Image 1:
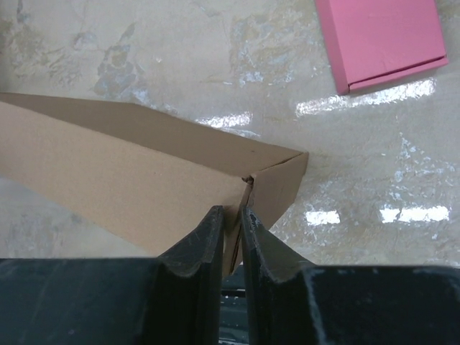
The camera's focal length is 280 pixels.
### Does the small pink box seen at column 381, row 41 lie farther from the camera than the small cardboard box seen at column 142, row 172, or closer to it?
farther

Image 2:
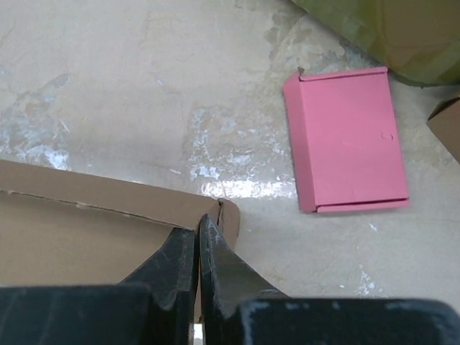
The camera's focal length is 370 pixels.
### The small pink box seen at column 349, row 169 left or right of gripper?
right

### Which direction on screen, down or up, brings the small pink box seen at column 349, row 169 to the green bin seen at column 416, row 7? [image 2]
up

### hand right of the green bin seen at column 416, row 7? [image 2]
no

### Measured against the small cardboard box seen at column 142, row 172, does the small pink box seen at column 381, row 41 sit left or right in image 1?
right

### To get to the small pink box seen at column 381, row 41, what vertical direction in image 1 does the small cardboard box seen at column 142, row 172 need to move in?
up

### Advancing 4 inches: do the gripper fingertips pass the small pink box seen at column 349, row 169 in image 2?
no

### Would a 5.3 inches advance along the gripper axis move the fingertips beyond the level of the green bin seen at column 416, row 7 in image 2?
no

